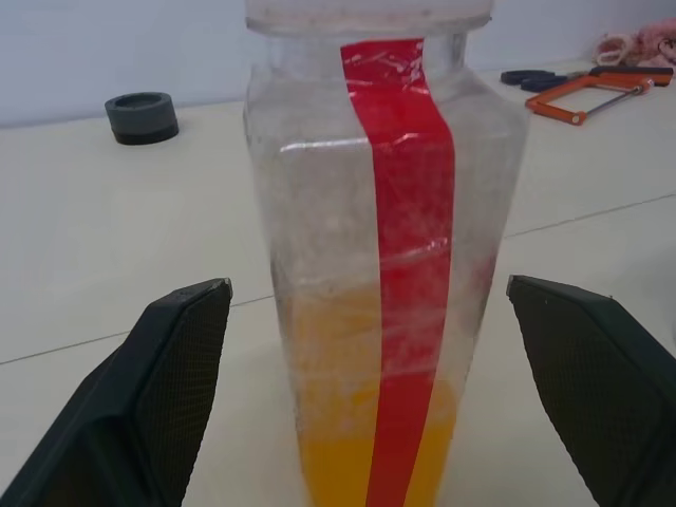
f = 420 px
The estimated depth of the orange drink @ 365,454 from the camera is 0.092 metres.
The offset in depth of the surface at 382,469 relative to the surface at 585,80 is -0.425 metres.
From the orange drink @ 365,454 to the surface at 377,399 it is 0.016 metres.
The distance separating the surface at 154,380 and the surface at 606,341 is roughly 0.071 metres.
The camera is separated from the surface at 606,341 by 0.067 metres.
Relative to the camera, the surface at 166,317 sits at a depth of 0.073 metres.
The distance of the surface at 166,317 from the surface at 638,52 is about 0.805 metres.
